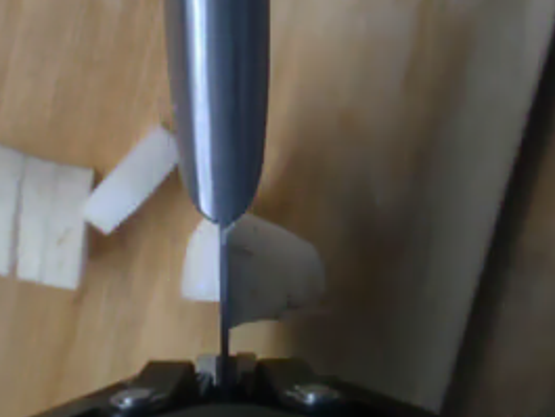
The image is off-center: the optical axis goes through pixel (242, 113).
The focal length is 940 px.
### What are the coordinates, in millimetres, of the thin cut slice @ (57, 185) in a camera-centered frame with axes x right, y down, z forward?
[-56, 22, 284]

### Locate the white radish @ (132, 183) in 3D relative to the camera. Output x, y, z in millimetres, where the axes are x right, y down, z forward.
[-33, 21, 284]

